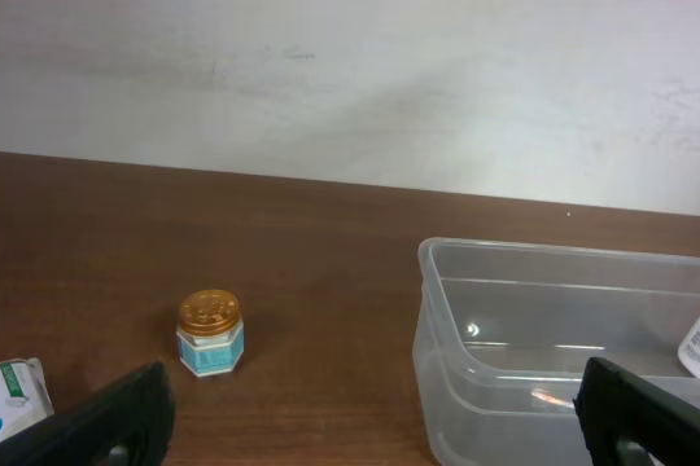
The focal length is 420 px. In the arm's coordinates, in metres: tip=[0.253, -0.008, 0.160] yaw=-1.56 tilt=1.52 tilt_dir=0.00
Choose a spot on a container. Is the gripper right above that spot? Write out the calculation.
Container: pixel (533, 387)
Going straight down, the gripper lands: below the image
Gap right in the image ≈ 0.093 m
Gap up in the image ≈ 0.084 m
Image right, in the arm's axes = (cos(yaw), sin(yaw)) = (cos(-1.56), sin(-1.56)) = (0.011, -1.000)
Image up, in the arm's axes = (-sin(yaw), cos(yaw)) = (1.000, 0.011)
Move = gap right × image right + gap up × image up = 0.093 × (0.011, -1.000) + 0.084 × (1.000, 0.011) = (0.085, -0.092) m
New position = tip + move = (0.253, -0.008) + (0.085, -0.092) = (0.338, -0.100) m
Length of the move = √(0.085² + (-0.092)²) = 0.125 m
Lined up (within 0.02 m)? 0.125 ≥ 0.02, so no
